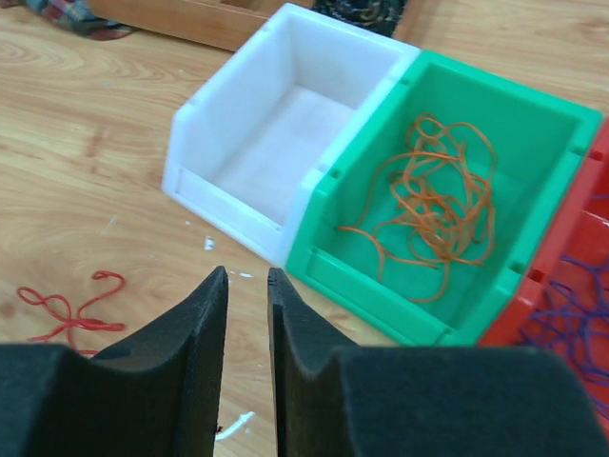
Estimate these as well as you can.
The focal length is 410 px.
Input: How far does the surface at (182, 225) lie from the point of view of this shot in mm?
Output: Approximately 336 millimeters.
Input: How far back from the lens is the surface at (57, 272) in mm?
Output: Approximately 322 millimeters.
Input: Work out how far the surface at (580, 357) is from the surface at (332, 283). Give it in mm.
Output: Approximately 162 millimeters.
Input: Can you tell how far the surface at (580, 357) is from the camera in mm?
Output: Approximately 273 millimeters.
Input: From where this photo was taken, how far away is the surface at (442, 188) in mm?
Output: Approximately 333 millimeters.
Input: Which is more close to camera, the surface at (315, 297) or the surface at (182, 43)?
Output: The surface at (315, 297).
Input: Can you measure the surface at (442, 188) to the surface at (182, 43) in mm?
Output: Approximately 316 millimeters.
